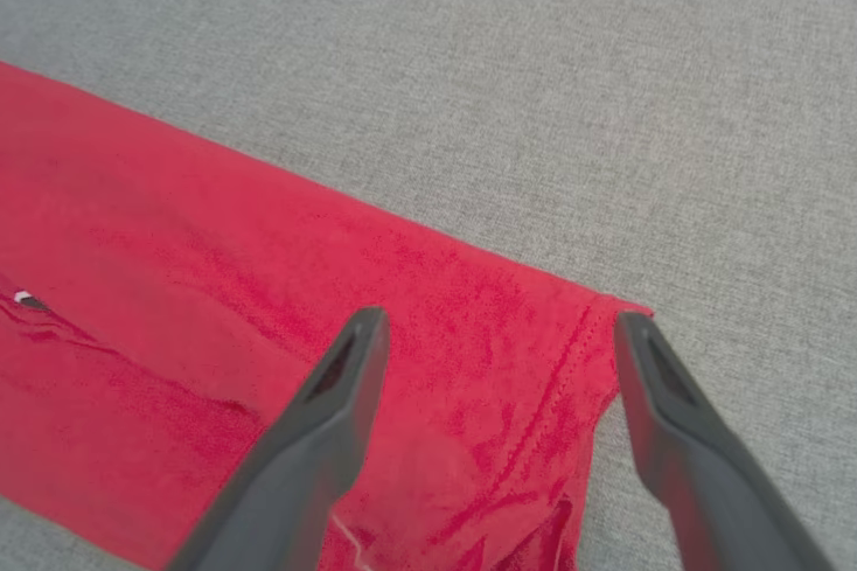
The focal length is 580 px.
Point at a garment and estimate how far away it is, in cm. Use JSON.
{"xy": [63, 285], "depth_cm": 21.7}
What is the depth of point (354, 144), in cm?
23.4
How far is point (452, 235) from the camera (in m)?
0.211
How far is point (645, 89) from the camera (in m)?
0.233
